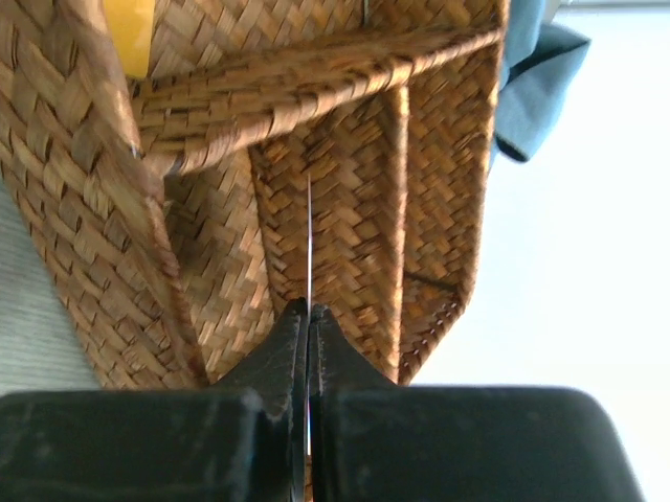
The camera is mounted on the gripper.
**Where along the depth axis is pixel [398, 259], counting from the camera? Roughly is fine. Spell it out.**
one hundred eighty-one millimetres

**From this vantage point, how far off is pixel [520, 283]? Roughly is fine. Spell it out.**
four hundred sixty-six millimetres

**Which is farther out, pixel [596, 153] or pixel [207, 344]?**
pixel [596, 153]

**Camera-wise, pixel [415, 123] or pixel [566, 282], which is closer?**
pixel [415, 123]

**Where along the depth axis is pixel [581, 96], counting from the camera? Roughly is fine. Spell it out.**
five hundred seven millimetres

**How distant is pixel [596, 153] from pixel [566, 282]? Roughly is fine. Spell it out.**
one hundred forty-four millimetres

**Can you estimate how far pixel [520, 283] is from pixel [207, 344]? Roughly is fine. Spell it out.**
three hundred fifty-four millimetres

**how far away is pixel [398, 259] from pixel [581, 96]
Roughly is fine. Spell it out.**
four hundred forty-four millimetres

